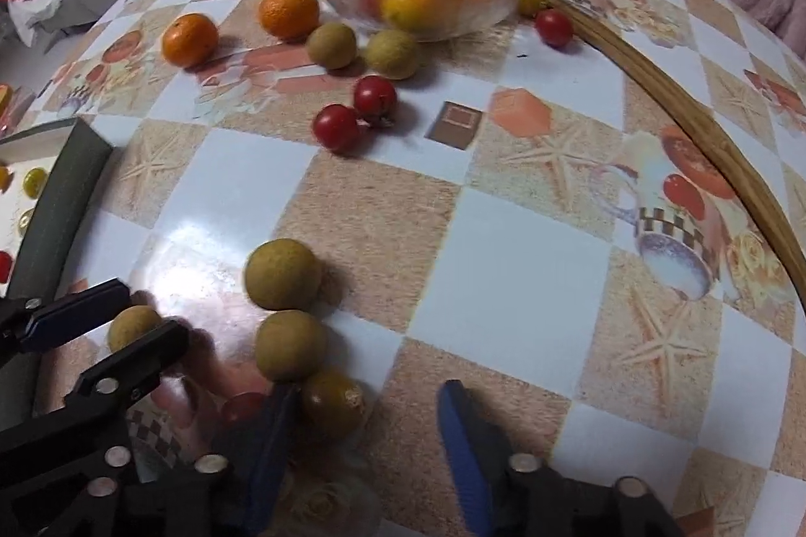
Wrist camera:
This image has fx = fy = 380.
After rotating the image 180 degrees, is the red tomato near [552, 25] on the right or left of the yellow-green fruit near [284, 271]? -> Left
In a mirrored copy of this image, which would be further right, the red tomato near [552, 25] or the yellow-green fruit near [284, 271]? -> The yellow-green fruit
